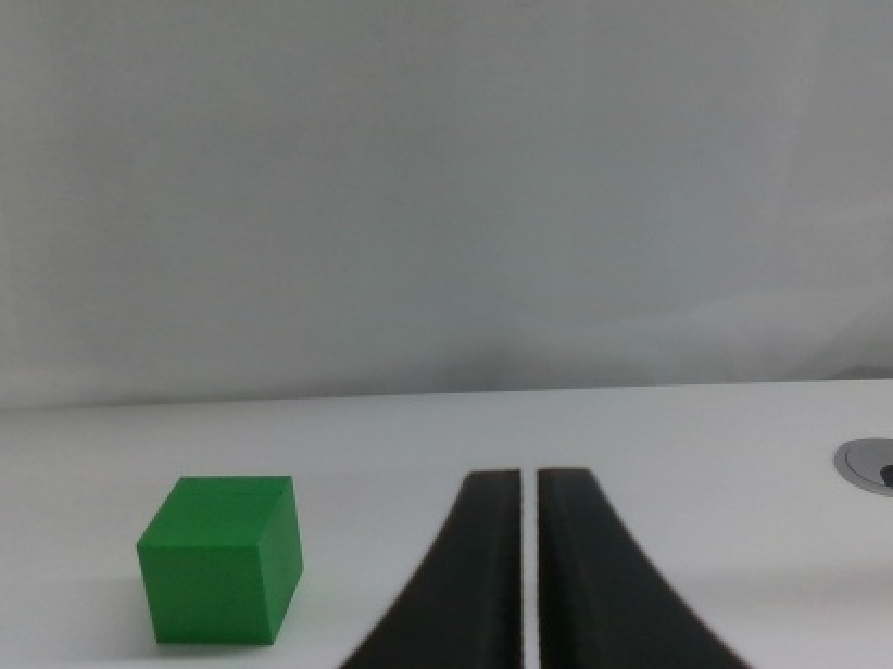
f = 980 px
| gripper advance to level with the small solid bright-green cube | 23.0 cm |
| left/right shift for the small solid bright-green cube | Left by 11.6 cm |
